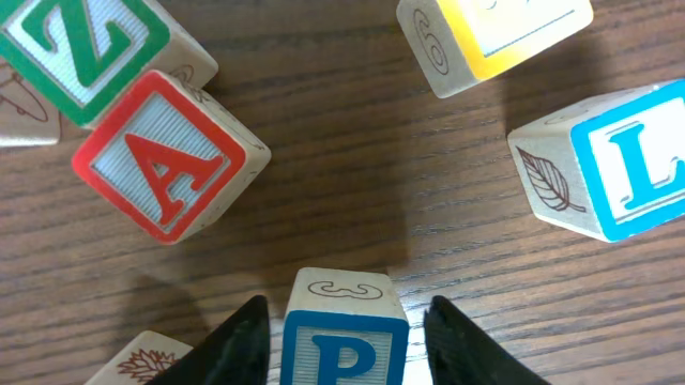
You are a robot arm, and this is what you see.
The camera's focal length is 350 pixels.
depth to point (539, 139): 0.090 m
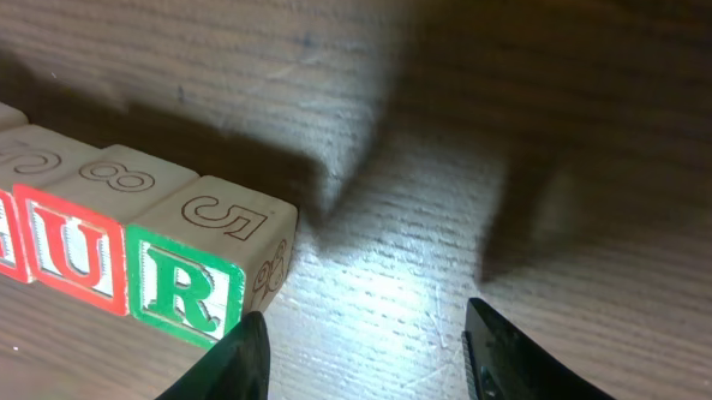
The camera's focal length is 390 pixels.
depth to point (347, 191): 0.102 m
